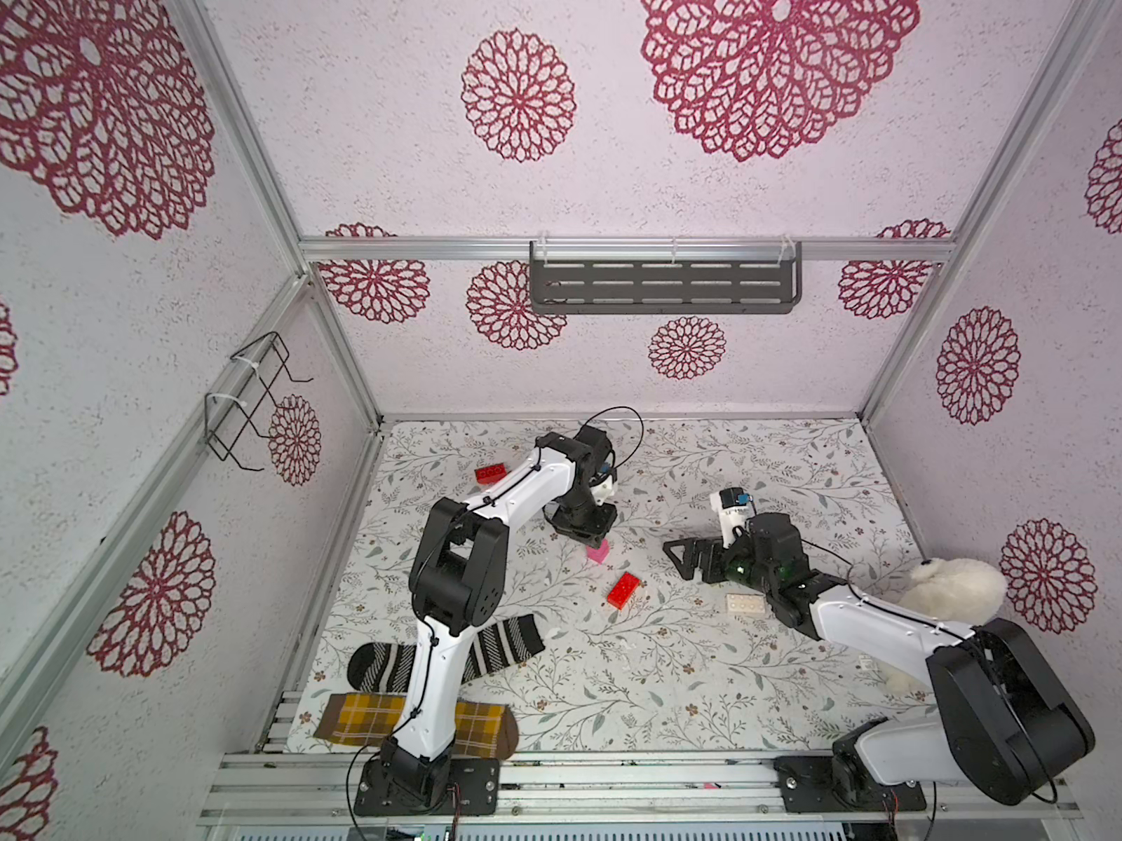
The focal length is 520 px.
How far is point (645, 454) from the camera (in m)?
1.17
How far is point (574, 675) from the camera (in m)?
0.86
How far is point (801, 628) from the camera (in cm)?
66.9
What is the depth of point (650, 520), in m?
1.06
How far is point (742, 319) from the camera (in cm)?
109.5
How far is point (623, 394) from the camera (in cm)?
124.0
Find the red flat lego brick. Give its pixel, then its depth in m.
(627, 585), 0.946 m
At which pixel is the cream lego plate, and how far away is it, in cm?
(733, 603), 92.4 cm
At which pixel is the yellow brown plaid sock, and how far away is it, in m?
(485, 730), 0.804 m
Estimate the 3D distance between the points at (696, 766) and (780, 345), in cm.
84.1
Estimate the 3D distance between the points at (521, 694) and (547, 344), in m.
0.70
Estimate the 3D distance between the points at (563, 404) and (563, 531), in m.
0.45
